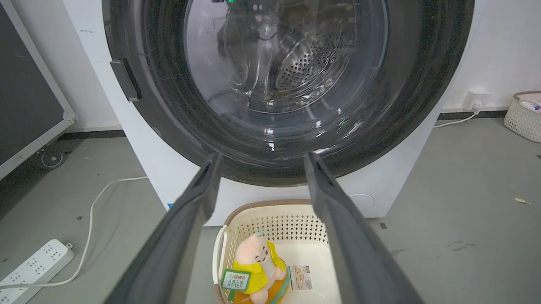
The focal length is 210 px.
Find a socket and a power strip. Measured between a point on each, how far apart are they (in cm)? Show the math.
Socket: at (476, 95), depth ≈ 90.4 cm
Power strip: at (51, 258), depth ≈ 53.8 cm
Difference in the image plane ≈ 166.2 cm
Depth difference = 90.4 − 53.8 = 36.6 cm
Straight-line distance = √(difference in the image plane² + depth difference²) = √(166.2² + 36.6²) = 170.2 cm
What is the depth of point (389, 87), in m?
0.316
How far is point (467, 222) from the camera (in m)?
0.585
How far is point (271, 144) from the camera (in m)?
0.400
